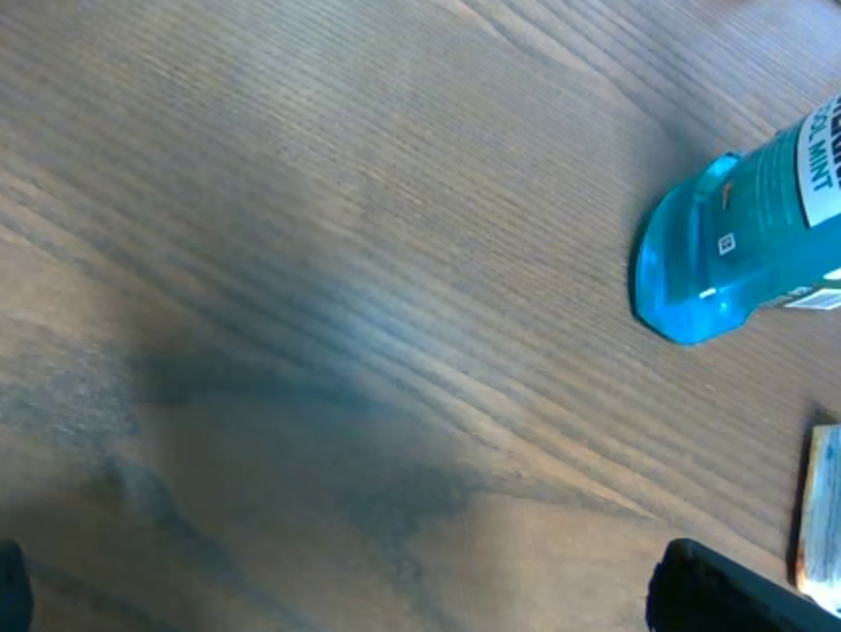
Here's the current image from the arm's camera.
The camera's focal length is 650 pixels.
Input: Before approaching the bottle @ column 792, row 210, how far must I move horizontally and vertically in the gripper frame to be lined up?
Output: right by 13.9 cm; up by 2.4 cm
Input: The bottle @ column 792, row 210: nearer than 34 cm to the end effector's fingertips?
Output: yes
